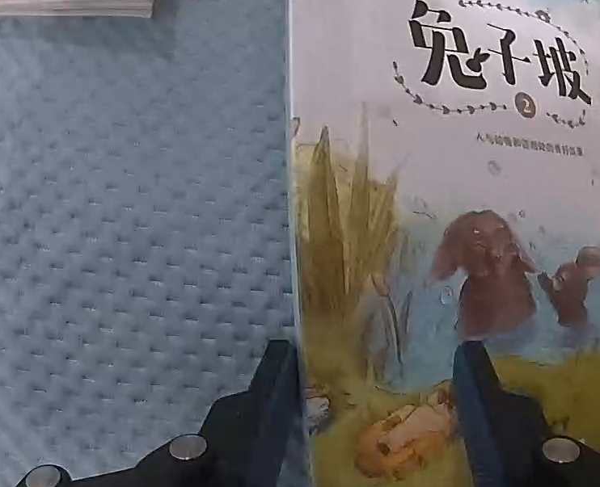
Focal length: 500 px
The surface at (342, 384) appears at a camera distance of 124mm.
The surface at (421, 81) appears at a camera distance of 151mm.
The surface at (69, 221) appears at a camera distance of 117mm.
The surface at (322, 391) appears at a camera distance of 122mm.
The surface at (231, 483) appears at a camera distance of 74mm.
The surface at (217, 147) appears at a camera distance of 133mm.
